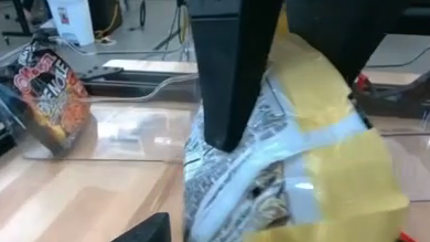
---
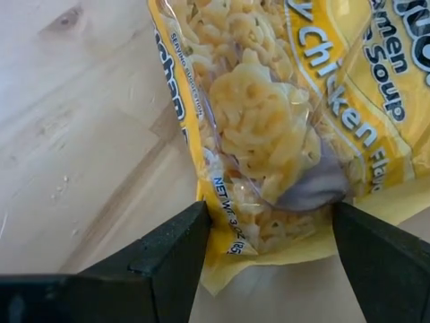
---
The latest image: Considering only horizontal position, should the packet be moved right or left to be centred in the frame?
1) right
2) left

2) left

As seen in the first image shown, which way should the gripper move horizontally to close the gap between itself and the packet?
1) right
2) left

2) left

